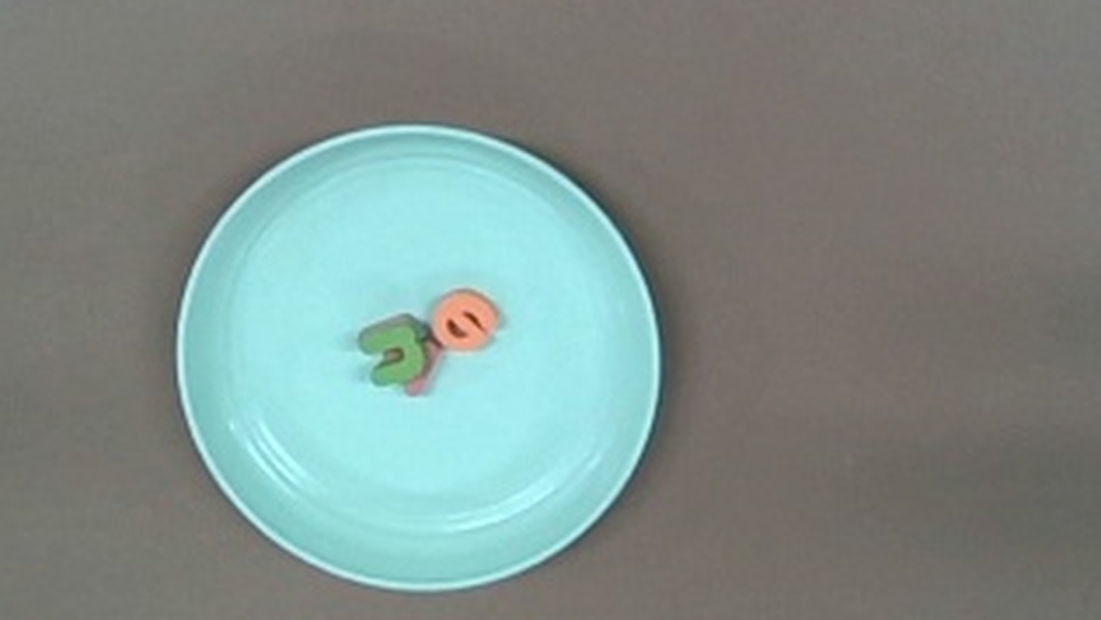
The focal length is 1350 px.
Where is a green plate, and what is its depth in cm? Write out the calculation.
Position in the image: (276, 454)
Opposite edges: (175, 358), (660, 358)
Apparent size = 660 - 175 = 485 px
True size ~ 20.0 cm
Depth = focal length * true size / apparent size = 1350 * 20.0 / 485 = 55.7 cm
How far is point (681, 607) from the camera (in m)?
0.594
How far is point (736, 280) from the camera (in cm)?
56.7
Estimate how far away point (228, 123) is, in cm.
56.5
